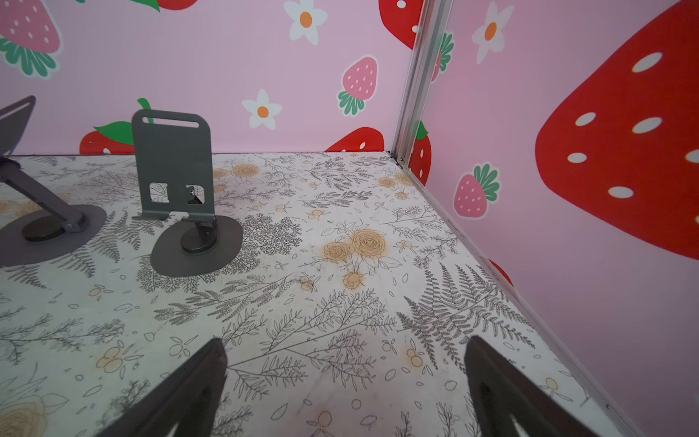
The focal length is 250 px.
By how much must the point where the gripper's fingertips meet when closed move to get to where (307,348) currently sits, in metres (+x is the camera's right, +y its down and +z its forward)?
(-0.029, 0.048, 0.096)

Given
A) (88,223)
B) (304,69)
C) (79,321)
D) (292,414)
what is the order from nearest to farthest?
(292,414) < (79,321) < (88,223) < (304,69)

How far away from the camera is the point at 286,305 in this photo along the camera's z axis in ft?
0.71

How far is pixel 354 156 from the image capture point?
456 millimetres

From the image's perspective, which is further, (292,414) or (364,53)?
(364,53)

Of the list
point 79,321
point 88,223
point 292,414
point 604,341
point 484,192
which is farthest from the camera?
point 484,192

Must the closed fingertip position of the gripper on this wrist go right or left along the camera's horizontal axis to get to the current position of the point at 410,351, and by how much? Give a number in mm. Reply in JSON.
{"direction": "right", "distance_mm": 53}

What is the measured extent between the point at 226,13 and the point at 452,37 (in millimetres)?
337

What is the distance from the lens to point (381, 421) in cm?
16.1

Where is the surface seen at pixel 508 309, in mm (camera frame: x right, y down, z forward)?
(159, 88, 238)

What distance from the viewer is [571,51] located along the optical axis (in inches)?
9.18

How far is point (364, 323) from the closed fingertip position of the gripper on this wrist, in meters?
0.12

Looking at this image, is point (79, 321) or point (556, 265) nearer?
point (79, 321)

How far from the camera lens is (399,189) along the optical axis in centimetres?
38.5

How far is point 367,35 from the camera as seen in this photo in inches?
15.87

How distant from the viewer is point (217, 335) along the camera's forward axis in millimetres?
190

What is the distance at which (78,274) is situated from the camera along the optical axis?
0.705 feet

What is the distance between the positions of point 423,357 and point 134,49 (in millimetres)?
499

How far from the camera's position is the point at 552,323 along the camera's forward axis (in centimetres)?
26.8

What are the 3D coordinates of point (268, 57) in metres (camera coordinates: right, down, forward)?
(-0.121, -0.228, 0.385)

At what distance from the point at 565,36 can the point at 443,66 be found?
189 mm

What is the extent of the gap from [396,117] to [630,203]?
0.37 meters

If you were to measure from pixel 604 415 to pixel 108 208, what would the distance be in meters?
0.49

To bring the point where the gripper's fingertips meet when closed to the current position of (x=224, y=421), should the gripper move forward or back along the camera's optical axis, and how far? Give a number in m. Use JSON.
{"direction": "forward", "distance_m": 0.058}

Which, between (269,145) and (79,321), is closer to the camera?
(79,321)

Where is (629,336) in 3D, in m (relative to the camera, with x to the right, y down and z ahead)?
(0.241, 0.098, 0.208)

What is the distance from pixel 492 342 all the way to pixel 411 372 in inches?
3.17
